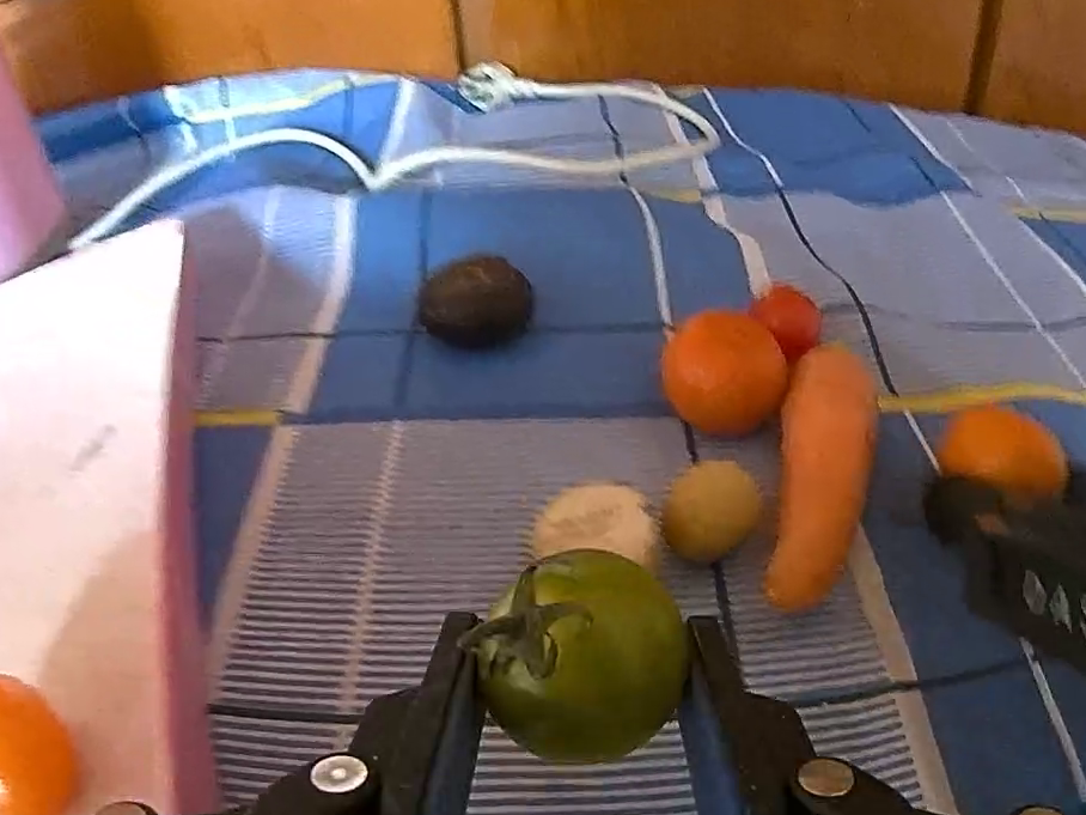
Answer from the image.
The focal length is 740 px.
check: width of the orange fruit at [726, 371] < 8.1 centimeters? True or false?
True
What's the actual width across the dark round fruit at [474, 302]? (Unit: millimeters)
42 millimeters
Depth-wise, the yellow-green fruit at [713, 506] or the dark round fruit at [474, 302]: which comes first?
The yellow-green fruit
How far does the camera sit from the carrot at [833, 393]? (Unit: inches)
8.2 inches
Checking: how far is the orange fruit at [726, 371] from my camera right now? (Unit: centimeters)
21.6 centimeters
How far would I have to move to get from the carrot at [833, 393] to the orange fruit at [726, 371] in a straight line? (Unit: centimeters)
3.3 centimeters
